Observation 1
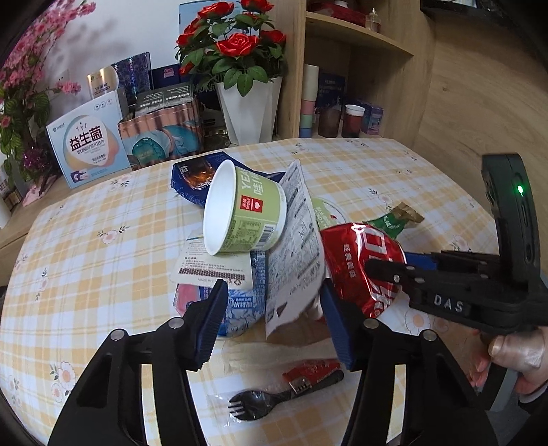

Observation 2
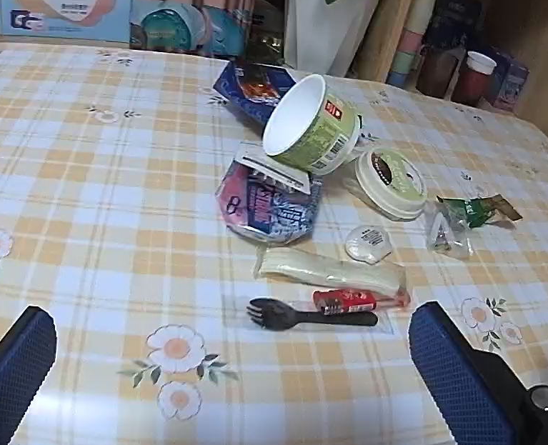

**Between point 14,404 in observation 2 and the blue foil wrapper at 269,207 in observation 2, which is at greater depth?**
The blue foil wrapper at 269,207 in observation 2

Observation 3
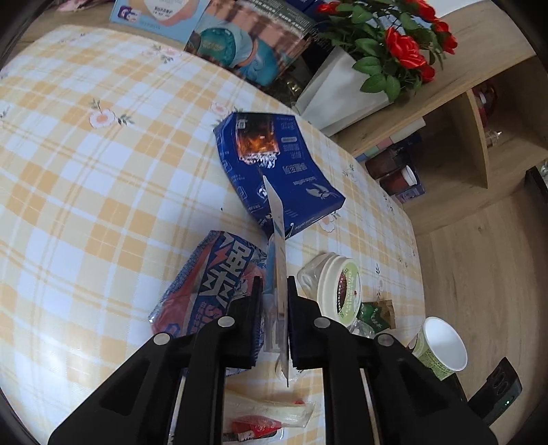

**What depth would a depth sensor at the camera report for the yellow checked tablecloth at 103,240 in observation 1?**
25.7cm

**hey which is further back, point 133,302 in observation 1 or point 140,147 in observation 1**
Point 140,147 in observation 1

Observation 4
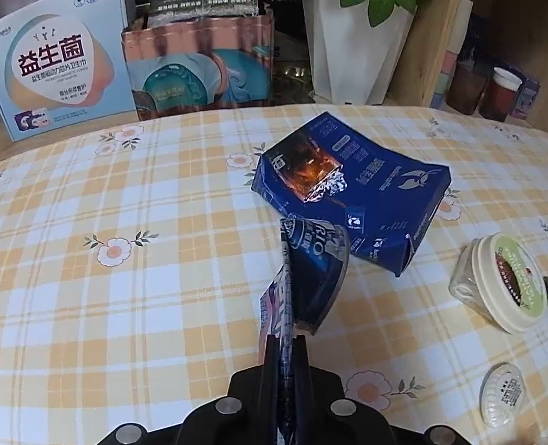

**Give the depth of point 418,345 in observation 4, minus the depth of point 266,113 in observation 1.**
-28.2cm

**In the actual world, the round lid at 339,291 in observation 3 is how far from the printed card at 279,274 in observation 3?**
12.3cm

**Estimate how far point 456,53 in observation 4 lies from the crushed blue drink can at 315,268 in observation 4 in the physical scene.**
52.6cm

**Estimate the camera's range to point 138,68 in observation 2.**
58.3cm

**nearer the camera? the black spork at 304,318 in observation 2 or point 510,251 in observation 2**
The black spork at 304,318 in observation 2

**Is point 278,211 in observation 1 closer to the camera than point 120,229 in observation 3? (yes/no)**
No

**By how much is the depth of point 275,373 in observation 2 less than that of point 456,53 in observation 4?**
14.6cm

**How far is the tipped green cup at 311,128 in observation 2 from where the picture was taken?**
36.0cm

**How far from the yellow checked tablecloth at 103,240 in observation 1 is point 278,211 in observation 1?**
28.9cm

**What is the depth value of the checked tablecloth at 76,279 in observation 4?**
22.2cm

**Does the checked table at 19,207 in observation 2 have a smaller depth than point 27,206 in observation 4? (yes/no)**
No

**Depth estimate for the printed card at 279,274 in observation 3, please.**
10.7cm

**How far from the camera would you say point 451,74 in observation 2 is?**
81.3cm

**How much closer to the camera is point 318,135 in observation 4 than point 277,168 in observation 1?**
9.8cm

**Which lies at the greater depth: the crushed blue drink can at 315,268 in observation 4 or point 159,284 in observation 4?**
Point 159,284 in observation 4

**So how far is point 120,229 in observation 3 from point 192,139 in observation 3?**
12.3cm

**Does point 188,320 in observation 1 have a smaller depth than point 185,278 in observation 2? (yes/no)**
Yes

